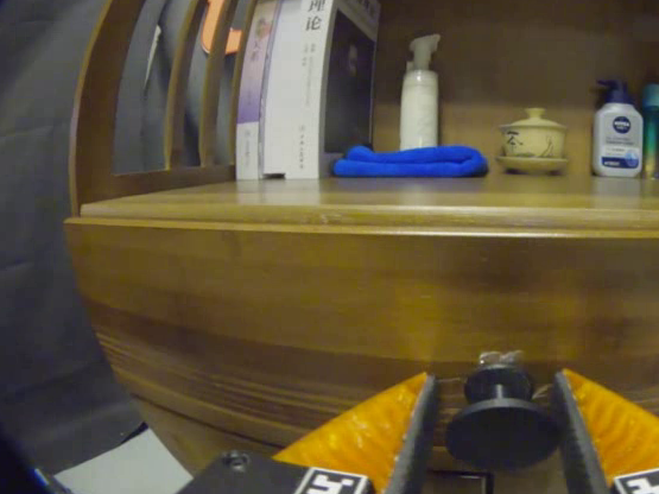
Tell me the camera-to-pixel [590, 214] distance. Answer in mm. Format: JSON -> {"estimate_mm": 116}
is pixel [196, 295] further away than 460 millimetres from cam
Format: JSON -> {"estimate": false}
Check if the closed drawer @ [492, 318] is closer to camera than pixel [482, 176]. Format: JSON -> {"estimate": true}
